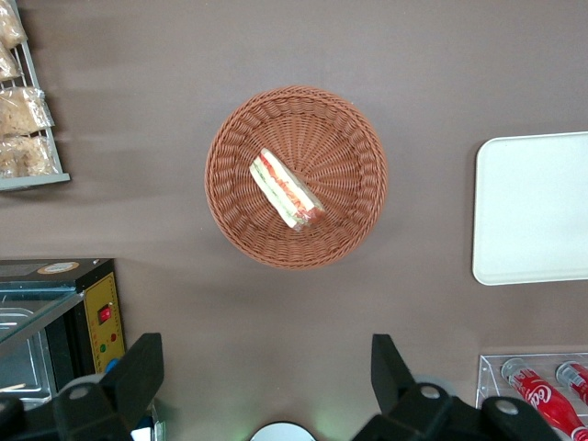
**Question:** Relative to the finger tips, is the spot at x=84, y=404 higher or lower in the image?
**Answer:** lower

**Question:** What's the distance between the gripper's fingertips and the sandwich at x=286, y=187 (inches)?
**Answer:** 15.3 in

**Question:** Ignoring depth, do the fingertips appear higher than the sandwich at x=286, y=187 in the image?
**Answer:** no

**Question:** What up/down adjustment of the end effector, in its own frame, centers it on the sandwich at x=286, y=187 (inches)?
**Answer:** up: 1.8 in

